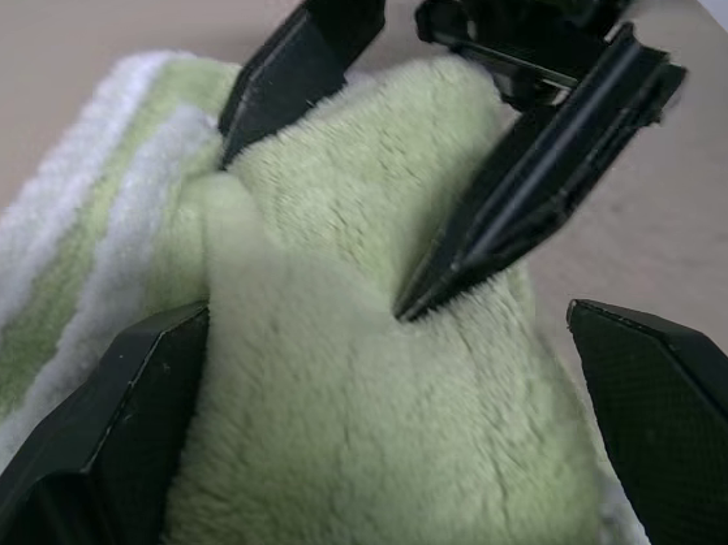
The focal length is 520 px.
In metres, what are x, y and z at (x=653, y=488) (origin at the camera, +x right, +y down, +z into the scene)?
(0.042, 0.031, 0.074)

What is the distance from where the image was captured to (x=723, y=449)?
0.06 meters

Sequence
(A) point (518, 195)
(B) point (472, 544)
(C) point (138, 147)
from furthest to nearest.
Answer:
(C) point (138, 147)
(A) point (518, 195)
(B) point (472, 544)

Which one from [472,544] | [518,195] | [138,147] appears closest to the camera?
[472,544]

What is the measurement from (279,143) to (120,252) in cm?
4.6

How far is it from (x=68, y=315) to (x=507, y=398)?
3.53 inches

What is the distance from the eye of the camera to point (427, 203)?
0.385 ft

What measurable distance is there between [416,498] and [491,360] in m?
0.03

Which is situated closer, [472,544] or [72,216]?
[472,544]

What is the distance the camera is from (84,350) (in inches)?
4.03

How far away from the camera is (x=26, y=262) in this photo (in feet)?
0.37

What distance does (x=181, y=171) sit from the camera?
0.434 ft

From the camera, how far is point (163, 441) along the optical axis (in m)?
0.07

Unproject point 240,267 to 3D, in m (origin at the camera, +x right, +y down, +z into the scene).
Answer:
(-0.025, -0.001, 0.102)

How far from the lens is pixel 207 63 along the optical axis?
0.540 feet

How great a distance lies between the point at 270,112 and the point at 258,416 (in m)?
0.09

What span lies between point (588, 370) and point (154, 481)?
0.238 feet

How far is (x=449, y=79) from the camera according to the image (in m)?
0.13

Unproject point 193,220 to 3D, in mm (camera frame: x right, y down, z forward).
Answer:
(-38, -12, 113)

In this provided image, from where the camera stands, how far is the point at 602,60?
0.343 ft

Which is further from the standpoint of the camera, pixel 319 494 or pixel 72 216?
pixel 72 216

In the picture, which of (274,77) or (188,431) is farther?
(274,77)

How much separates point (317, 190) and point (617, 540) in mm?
87
